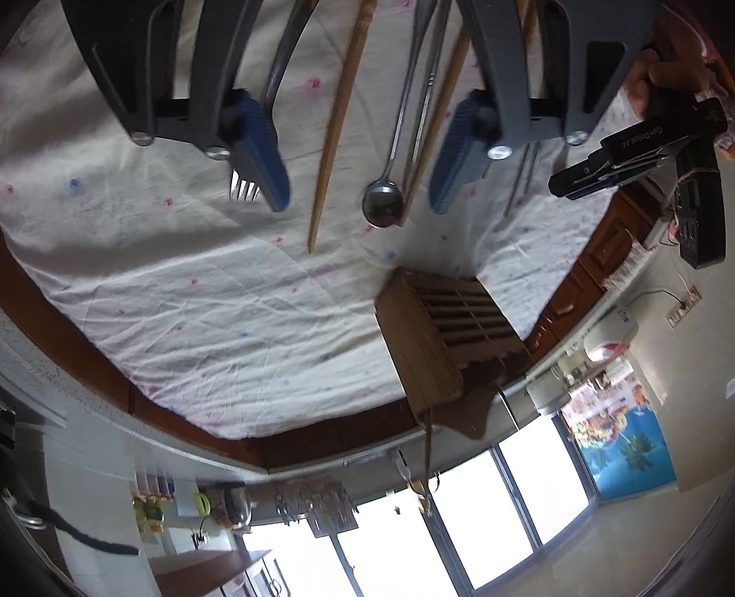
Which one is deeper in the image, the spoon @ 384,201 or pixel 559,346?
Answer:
pixel 559,346
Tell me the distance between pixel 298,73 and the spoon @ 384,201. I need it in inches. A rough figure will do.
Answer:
4 inches
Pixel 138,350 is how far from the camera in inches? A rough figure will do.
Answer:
9 inches
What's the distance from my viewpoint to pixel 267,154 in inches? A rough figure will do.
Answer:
3 inches
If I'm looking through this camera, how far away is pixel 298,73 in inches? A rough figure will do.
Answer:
5 inches
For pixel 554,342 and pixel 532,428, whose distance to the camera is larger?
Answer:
pixel 532,428
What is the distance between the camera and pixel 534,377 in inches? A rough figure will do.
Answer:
58 inches
